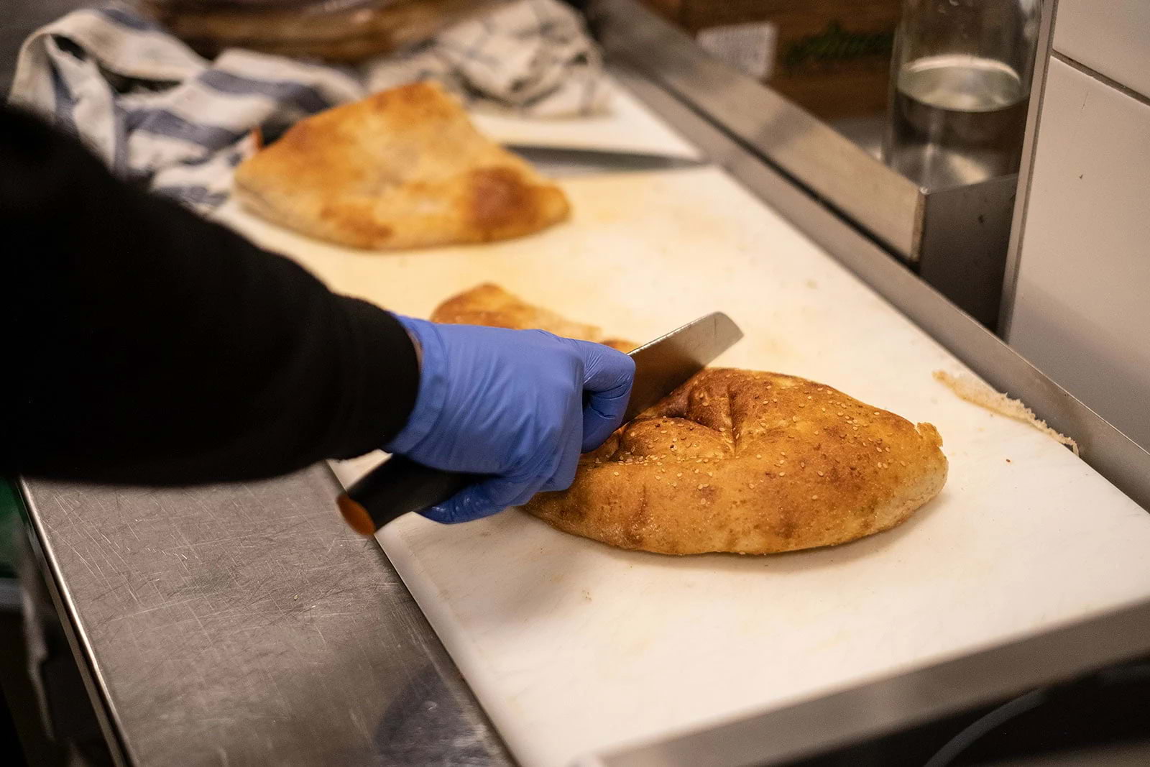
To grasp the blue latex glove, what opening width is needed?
It measures about 3.7 inches.

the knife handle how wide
Best guess: 1.1 inches.

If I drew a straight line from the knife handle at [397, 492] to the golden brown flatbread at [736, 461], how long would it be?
Just about 7.8 inches.

